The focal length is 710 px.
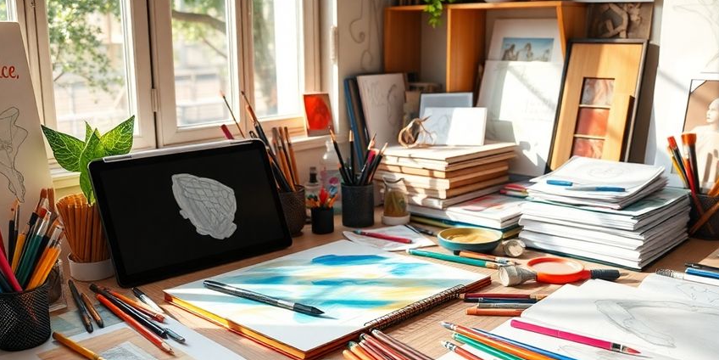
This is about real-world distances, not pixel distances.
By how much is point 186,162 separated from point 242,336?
0.53 metres

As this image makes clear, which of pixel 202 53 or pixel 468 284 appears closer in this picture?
pixel 468 284

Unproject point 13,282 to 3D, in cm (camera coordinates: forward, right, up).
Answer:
(115, -56, -16)

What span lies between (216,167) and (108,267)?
1.09 feet

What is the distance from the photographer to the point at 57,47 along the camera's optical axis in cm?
175

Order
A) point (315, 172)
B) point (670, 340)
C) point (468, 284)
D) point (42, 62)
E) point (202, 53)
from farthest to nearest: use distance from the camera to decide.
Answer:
point (202, 53), point (315, 172), point (42, 62), point (468, 284), point (670, 340)

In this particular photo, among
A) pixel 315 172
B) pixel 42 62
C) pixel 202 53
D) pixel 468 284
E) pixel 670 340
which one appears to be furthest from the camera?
pixel 202 53

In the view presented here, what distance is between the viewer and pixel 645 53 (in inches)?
78.8

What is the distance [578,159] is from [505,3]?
20.4 inches

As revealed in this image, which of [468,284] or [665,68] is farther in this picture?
[665,68]

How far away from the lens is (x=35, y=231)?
1.22 meters

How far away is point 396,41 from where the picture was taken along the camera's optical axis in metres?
2.45

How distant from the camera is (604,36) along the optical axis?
6.90ft

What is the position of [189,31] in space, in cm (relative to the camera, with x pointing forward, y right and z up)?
(228, -54, 47)

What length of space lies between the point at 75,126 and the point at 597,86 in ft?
4.73

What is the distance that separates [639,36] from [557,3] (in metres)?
0.26

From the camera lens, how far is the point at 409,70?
98.9 inches

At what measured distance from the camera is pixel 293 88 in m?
2.31

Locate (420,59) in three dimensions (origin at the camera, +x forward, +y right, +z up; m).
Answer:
(2.55, 0.22, 0.43)

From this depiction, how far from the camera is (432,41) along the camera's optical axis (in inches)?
98.4

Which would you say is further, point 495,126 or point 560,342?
point 495,126

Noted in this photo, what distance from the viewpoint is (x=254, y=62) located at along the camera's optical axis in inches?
86.1

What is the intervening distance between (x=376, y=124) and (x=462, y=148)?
1.09 feet
